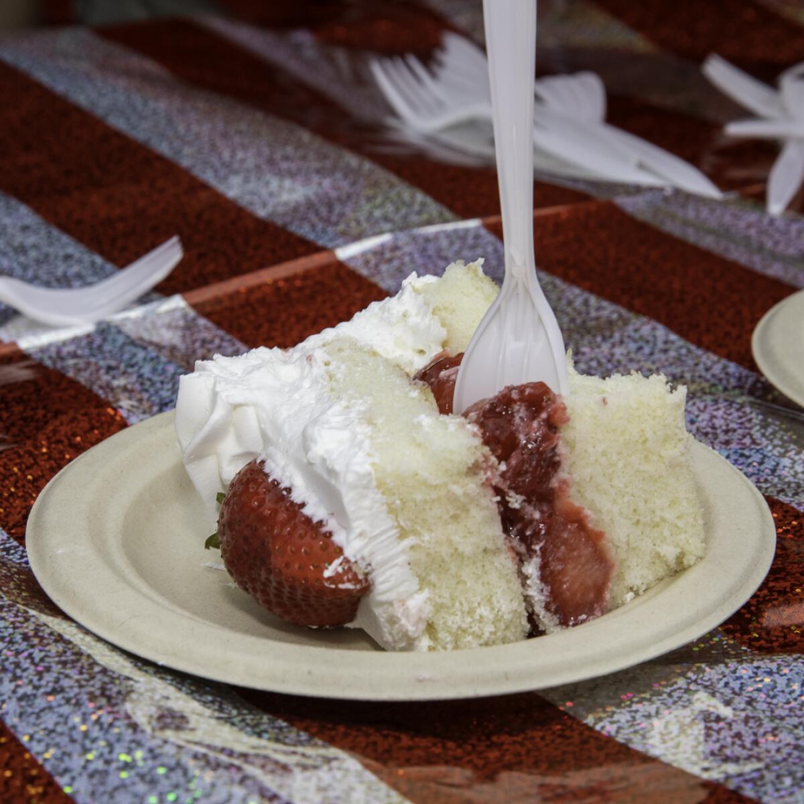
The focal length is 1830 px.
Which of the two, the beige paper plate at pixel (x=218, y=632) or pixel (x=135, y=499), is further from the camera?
pixel (x=135, y=499)

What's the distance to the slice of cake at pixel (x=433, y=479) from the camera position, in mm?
~412 mm

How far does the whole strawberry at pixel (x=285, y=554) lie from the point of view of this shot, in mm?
~415 mm

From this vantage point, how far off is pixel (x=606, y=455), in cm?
~43.2 cm

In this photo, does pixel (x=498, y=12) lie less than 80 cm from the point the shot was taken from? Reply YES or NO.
YES

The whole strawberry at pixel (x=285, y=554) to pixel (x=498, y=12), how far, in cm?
~13.1 cm

